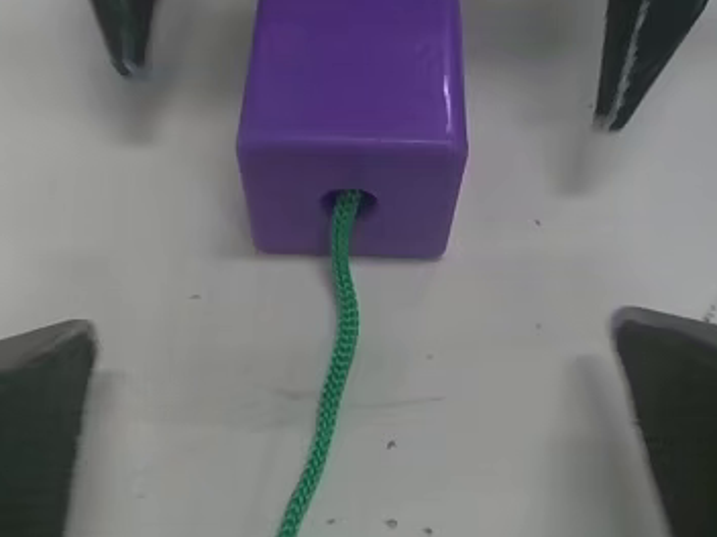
Input: How much more distant from the viewpoint is the point at [123, 98] than the point at [180, 513]? In mm, please. Return JSON.
Output: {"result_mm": 33}
Input: distance camera the point at [247, 365]
In mm, please. Return JSON.
Output: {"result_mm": 110}
Input: Along the viewing direction, how far away is the point at [610, 340]? In mm, please. Return JSON.
Output: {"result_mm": 114}
Input: Estimate depth: the point at [550, 279]. In mm, please. Return JSON.
Output: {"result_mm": 118}
Input: What's the camera's distance to the point at [634, 239]? In mm, please. Return JSON.
Output: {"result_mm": 122}
Input: How far does the camera sit from the point at [498, 479]? In mm, please. Return JSON.
Output: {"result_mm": 104}
